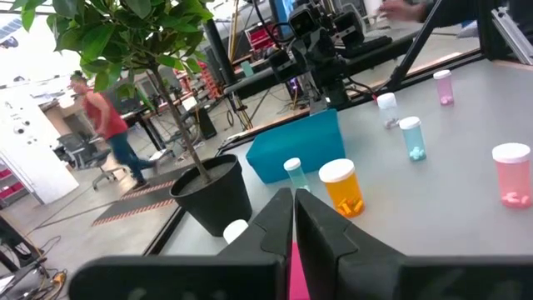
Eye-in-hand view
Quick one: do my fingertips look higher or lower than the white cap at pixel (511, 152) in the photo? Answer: In the photo, the fingertips appear lower than the white cap at pixel (511, 152).
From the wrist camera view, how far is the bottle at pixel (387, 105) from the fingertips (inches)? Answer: Something like 16.4 inches.
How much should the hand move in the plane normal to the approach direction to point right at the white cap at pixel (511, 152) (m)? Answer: It's 0.196 meters right and 0.022 meters down in the gripper's frame.
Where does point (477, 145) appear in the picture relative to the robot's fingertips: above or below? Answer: Point (477, 145) appears above the robot's fingertips in the picture.
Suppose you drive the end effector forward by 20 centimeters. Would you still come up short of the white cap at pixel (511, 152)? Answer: No
